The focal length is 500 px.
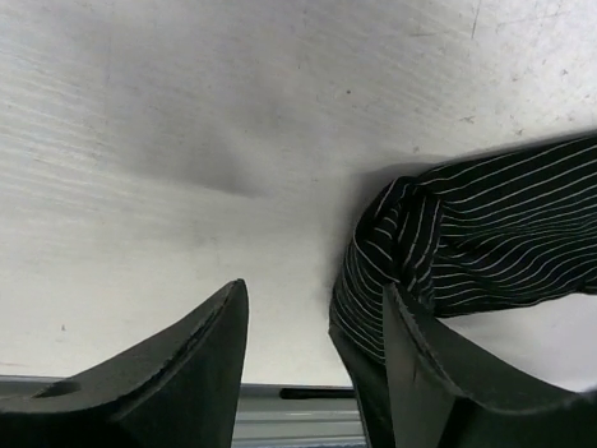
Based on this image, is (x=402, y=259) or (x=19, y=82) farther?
(x=402, y=259)

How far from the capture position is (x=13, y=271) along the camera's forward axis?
0.180 m

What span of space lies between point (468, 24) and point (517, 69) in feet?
0.088

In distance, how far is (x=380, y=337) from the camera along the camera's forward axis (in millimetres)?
201

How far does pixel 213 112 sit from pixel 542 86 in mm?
108

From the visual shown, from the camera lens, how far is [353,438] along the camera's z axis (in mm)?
399

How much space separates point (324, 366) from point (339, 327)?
0.086m

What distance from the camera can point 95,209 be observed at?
0.546ft

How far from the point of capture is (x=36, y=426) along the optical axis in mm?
46

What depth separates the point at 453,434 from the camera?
61 mm

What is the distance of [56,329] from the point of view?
0.210 meters

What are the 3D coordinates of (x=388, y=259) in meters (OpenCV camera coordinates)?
(0.033, 0.013, 0.181)

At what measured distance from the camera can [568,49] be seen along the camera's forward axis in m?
0.153

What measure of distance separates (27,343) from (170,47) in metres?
0.149

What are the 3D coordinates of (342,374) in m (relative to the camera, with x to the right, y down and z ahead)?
(0.027, 0.091, 0.301)

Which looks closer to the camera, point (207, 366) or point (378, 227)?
point (207, 366)

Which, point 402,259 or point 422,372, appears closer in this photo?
point 422,372
